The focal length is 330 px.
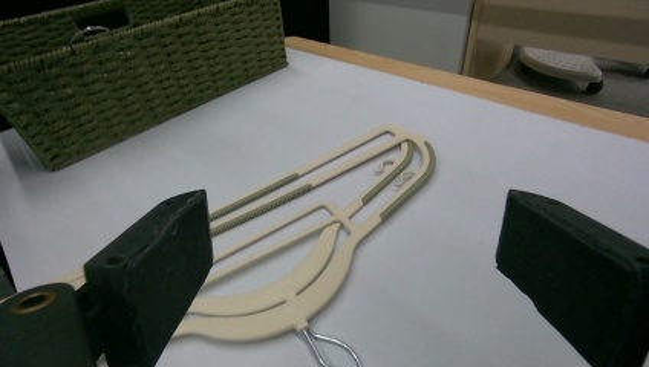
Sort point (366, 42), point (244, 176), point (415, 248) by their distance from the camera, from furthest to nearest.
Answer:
point (366, 42), point (244, 176), point (415, 248)

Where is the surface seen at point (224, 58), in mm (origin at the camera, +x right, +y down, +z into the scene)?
(-145, -181, 483)

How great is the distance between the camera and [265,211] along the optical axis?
309mm

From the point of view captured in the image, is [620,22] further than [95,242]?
Yes

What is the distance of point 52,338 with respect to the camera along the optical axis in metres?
0.049

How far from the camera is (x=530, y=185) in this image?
0.987 feet

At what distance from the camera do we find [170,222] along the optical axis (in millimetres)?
74

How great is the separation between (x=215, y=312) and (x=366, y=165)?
0.650 feet

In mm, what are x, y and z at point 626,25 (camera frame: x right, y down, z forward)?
(969, -505, 1061)

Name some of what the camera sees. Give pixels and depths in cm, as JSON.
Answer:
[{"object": "basket", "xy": [140, 84], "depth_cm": 41.6}]

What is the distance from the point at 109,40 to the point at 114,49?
0.010 m

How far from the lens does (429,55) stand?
60.60 inches

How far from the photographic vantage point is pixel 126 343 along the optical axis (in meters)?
0.061

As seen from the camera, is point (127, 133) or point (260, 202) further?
point (127, 133)

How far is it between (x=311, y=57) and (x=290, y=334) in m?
0.496

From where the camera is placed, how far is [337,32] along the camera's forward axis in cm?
181.7

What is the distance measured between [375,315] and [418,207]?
0.110 m

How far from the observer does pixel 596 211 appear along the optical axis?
272mm
